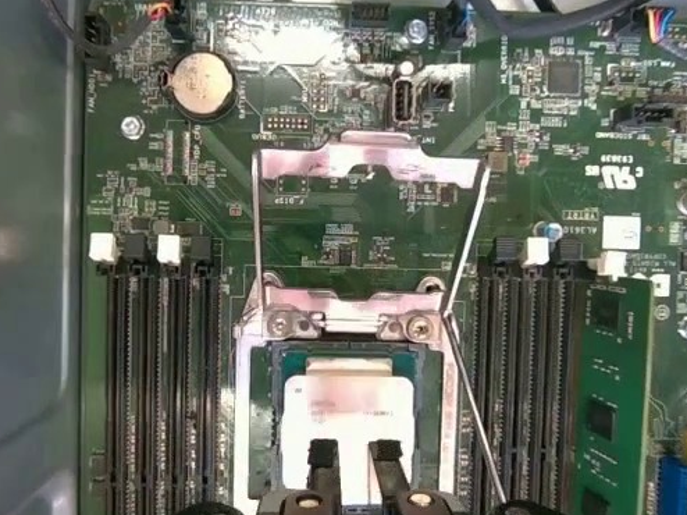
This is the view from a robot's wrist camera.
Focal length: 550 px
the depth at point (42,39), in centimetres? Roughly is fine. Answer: 16cm.
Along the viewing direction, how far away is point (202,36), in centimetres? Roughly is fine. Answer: 18cm.
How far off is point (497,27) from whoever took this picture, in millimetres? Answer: 171mm.
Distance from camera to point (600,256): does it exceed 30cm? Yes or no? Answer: No.
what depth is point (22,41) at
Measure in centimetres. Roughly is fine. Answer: 14cm.
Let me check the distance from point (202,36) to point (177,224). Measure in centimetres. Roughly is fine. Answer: 6cm.
